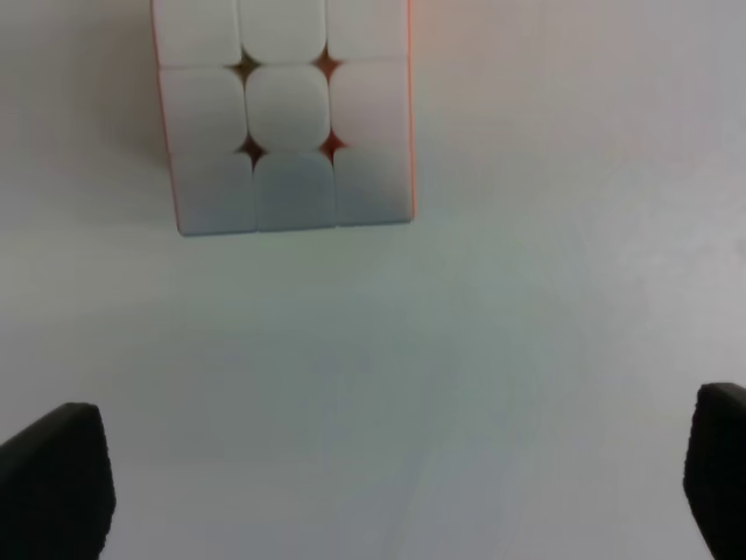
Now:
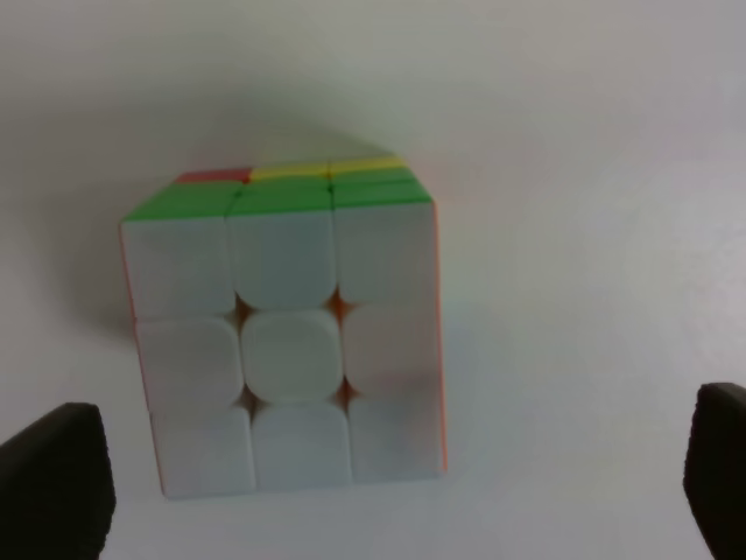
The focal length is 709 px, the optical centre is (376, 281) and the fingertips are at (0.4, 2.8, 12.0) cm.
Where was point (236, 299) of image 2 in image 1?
[242, 51]
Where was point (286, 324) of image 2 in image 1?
[283, 77]
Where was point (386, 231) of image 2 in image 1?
out of view
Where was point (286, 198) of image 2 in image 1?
out of view
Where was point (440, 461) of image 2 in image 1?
[408, 205]
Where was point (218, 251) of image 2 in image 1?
[228, 8]
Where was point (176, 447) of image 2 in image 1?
[191, 187]
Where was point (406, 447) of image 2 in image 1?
[380, 192]
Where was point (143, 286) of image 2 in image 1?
[168, 38]
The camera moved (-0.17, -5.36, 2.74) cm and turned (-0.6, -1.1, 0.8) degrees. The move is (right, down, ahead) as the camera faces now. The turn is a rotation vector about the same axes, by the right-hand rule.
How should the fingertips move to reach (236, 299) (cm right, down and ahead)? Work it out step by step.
In image 1: (242, 51)
Lens distortion: small
Without the rotation = (242, 51) rotated by (0.6, 1.1, -0.8) degrees = (252, 45)
Shift in y = 45 - 299 = -254 px
Pixels from centre = 45 - 281 = -236 px
Depth = (focal length · move down - pixels from centre · move ahead) / shift = (709 · (-5.36) - (-236) · 2.74) / (-254) = (-3800.24 - (-646.64)) / (-254) = -3153.6 / (-254) = 12.4 cm
Right of the camera = (x - centre x) · depth / focal length = (236 - 376) · 12.4 / 709 = -2.4 cm
Down from the camera = (y - centre y) · depth / focal length = (299 - 281) · 12.4 / 709 = 0.3 cm
From the fingertips = (right, down, depth) - fingertips = (-2.4, 0.3, 12.4) - (0.4, 2.8, 12.0) = (-2.8, -2.5, 0.4) cm
If I closed now, would that point be between the fingertips? no
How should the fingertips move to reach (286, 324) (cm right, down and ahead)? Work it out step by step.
In image 1: (283, 77)
Lens distortion: small
Without the rotation = (283, 77) rotated by (0.6, 1.1, -0.8) degrees = (294, 71)
Shift in y = 71 - 324 = -253 px
Pixels from centre = 71 - 281 = -210 px
Depth = (focal length · move down - pixels from centre · move ahead) / shift = (709 · (-5.36) - (-210) · 2.74) / (-253) = (-3800.24 - (-575.4)) / (-253) = -3224.84 / (-253) = 12.7 cm
Right of the camera = (x - centre x) · depth / focal length = (286 - 376) · 12.7 / 709 = -1.6 cm
Down from the camera = (y - centre y) · depth / focal length = (324 - 281) · 12.7 / 709 = 0.8 cm
From the fingertips = (right, down, depth) - fingertips = (-1.6, 0.8, 12.7) - (0.4, 2.8, 12.0) = (-2.0, -2.0, 0.7) cm
If I closed now, would that point be between the fingertips? maybe
